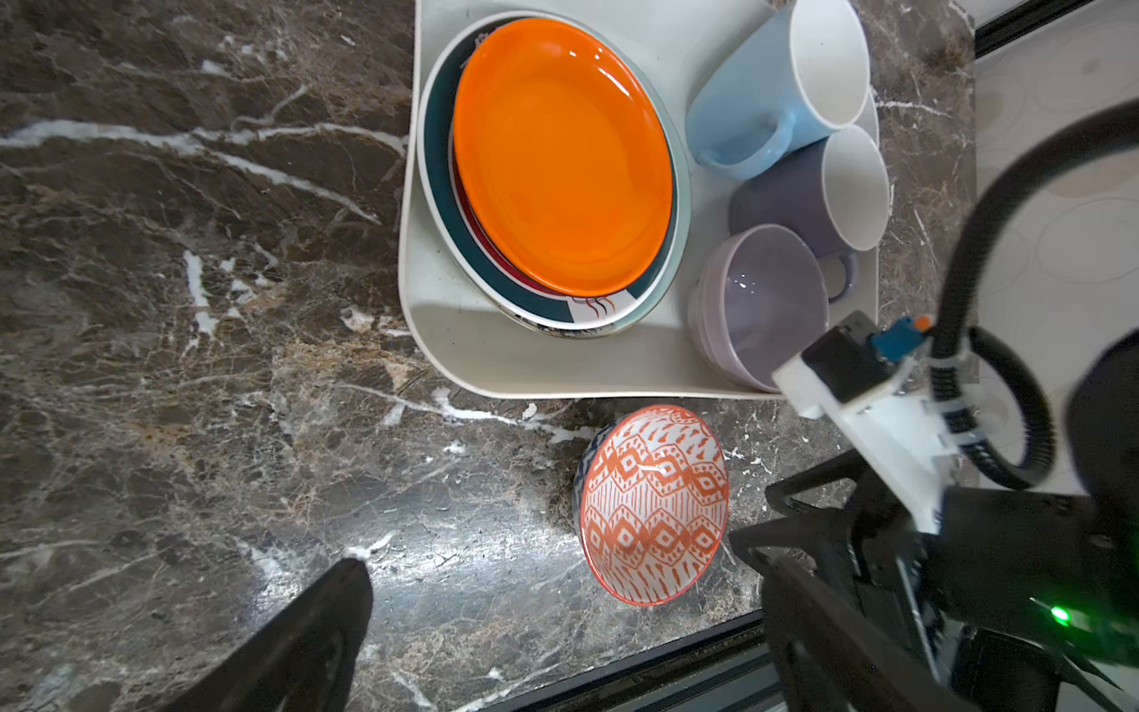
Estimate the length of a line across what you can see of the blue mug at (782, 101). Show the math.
True size ≈ 7.8 cm
Edge pixels: (748, 37), (806, 145)
Size in the image = sqrt((806 - 748)^2 + (145 - 37)^2) = 123 px
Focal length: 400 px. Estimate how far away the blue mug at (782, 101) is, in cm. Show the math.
Depth = focal length * true size / size in the image = 400 * 7.8 / 123 = 25.4 cm
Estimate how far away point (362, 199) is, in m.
0.232
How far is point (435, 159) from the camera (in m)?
0.210
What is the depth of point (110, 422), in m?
0.186
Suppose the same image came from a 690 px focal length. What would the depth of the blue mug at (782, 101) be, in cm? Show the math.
Depth = focal length * true size / size in the image = 690 * 7.8 / 123 = 43.8 cm
